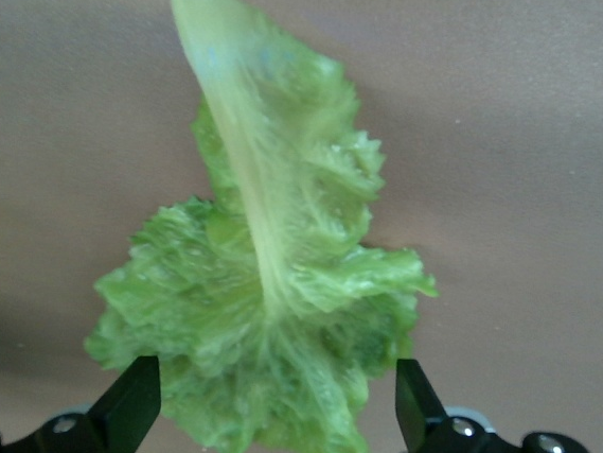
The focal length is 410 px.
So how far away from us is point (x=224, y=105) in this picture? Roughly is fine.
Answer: About 11 centimetres.
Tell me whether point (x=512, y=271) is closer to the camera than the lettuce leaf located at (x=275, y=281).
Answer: Nope.
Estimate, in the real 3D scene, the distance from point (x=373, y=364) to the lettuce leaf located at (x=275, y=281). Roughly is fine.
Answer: About 6 centimetres.
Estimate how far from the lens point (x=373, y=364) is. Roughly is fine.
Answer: About 16 centimetres.
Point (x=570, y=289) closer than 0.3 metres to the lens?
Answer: Yep.
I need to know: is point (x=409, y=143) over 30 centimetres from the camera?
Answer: Nope.
